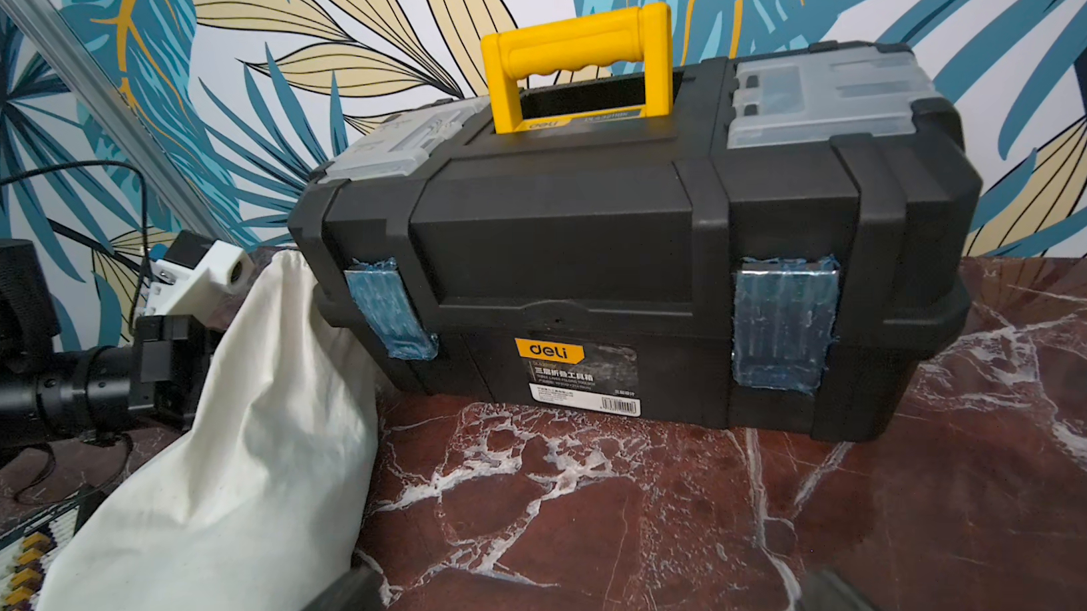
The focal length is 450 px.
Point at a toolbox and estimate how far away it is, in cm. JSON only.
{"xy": [657, 242], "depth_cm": 23.2}
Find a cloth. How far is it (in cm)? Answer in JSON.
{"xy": [221, 536], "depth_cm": 25.5}
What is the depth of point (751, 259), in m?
0.224
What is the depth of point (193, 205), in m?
0.694
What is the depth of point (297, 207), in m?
0.314
